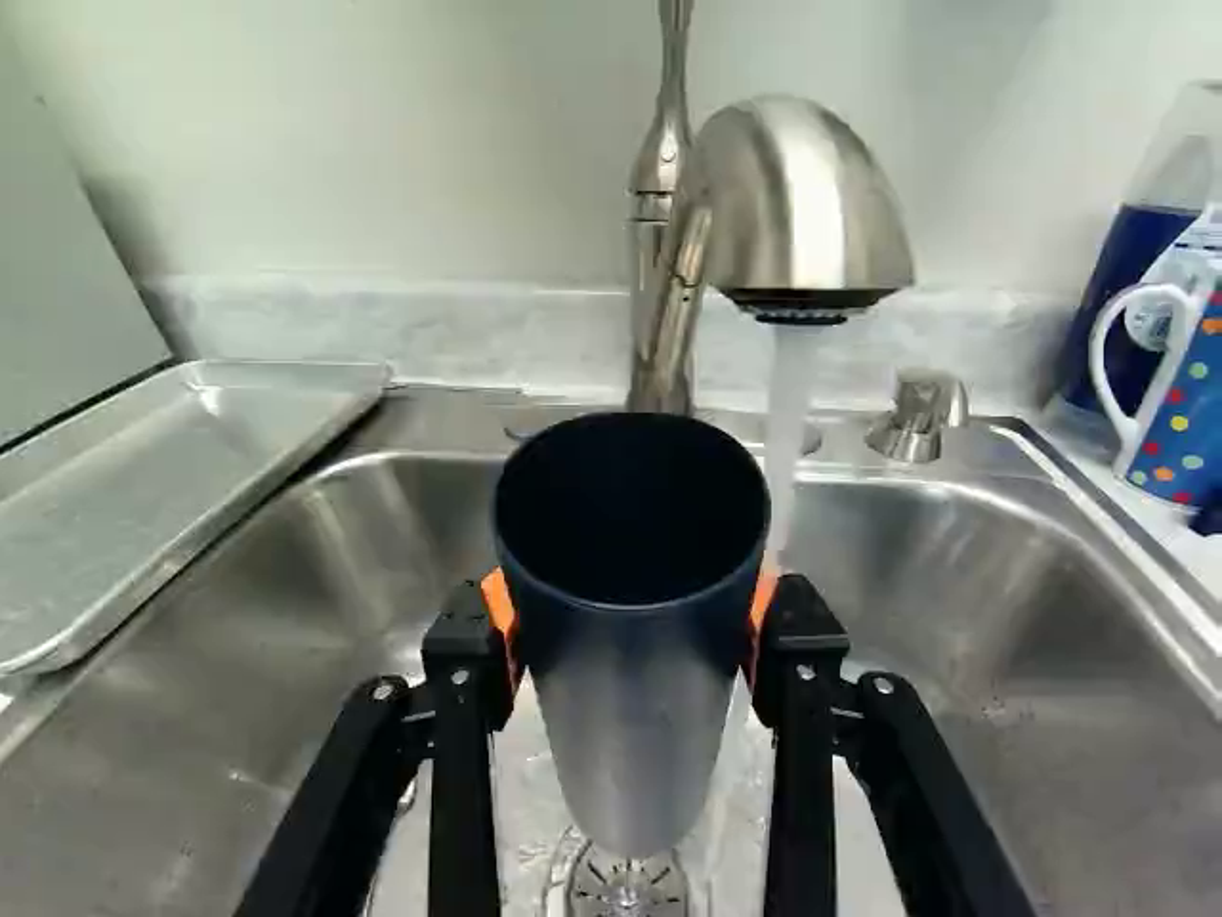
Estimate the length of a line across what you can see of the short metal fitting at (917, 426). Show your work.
Physical size ≈ 6.9 cm
Edges: (900, 461), (944, 374)
Size in the image = √((944 − 900)² + (461 − 374)²) = 97 px
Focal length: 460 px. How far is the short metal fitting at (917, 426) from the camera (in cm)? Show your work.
Depth = focal length × physical size ÷ size in the image = 460 × 6.9 ÷ 97 = 32.7 cm
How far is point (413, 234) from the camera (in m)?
0.411
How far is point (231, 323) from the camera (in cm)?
44.9
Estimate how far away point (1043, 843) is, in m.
0.276
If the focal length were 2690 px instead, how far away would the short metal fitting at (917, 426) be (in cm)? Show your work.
Depth = focal length × physical size ÷ size in the image = 2690 × 6.9 ÷ 97 = 191.4 cm
